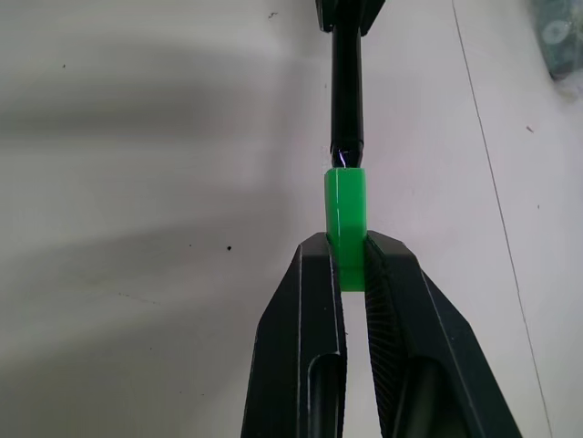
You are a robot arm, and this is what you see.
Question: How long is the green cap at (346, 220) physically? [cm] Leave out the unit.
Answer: 3.4

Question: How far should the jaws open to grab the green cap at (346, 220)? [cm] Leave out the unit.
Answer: 1.1

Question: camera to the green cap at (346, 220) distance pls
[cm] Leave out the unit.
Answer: 9.8

